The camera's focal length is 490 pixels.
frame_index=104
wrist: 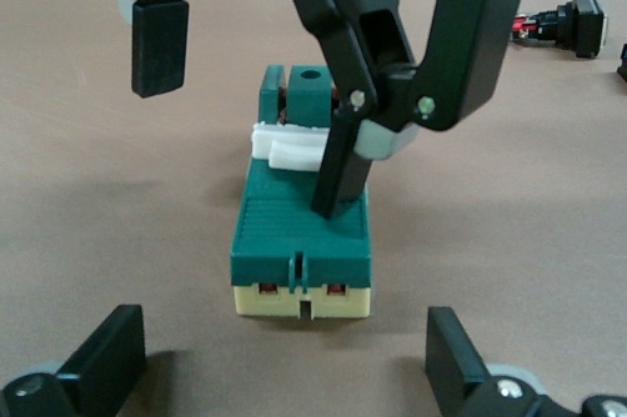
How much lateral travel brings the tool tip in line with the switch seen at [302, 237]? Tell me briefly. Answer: Just about 0.006 meters to the right.
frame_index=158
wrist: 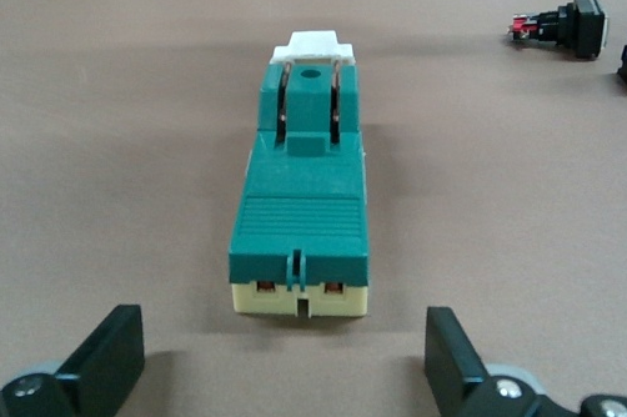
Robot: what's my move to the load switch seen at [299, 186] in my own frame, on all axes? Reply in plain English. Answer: 0.004 meters to the right, 0.050 meters up and 0.009 meters forward in the gripper frame.
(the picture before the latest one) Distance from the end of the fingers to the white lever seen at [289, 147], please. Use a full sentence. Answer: The fingertips are 0.064 meters from the white lever seen at [289, 147].
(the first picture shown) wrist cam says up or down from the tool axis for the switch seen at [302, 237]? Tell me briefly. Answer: Head up to aim at the switch seen at [302, 237].
